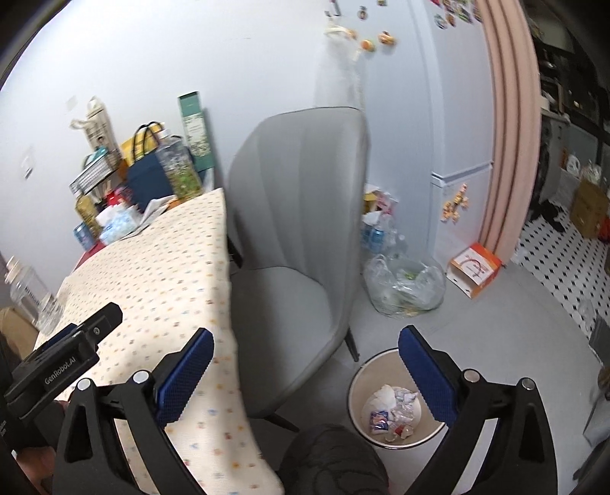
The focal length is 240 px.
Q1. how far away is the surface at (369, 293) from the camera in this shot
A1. about 1015 millimeters

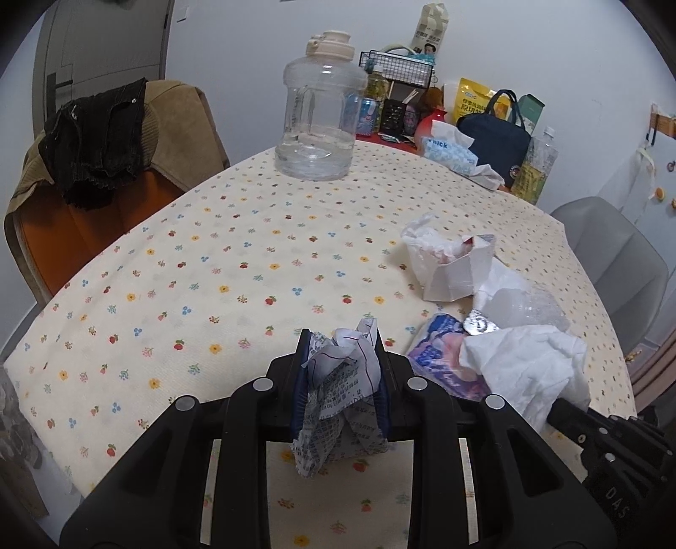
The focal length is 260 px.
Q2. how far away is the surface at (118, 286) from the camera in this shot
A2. about 156 millimeters

